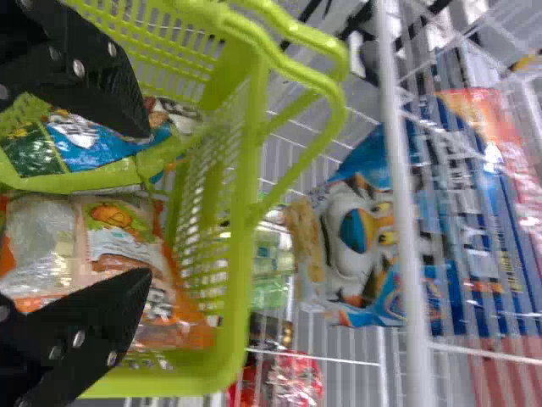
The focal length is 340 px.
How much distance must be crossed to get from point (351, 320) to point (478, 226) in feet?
0.636

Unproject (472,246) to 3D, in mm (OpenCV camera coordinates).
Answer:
(193, 44, 322)

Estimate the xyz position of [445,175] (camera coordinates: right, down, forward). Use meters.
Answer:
(0.182, -0.028, 0.353)

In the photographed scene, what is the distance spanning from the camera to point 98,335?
4.52 inches

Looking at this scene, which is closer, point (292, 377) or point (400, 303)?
point (400, 303)

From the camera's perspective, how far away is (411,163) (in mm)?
376

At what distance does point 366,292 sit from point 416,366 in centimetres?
21.3

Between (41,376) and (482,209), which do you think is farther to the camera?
(482,209)

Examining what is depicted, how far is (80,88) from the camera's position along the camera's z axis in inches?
4.74

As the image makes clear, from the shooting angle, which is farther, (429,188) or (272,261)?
(272,261)

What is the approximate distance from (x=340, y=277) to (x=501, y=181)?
0.199m

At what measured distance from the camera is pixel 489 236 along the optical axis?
0.326 m

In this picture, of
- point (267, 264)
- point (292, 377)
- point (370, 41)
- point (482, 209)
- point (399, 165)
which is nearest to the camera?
point (399, 165)

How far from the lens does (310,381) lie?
48.9 cm

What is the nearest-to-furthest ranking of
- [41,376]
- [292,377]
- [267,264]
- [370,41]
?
[41,376], [292,377], [267,264], [370,41]

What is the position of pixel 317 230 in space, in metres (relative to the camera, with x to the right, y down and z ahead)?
(0.055, 0.037, 0.437)

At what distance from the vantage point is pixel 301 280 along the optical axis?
441 millimetres

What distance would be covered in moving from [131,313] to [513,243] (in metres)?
0.351

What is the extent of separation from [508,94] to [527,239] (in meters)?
0.208

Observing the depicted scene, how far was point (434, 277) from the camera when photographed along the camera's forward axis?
1.072ft

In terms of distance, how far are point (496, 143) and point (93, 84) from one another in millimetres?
389

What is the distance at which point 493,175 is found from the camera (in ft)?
1.128

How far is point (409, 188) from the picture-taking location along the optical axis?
20.7cm
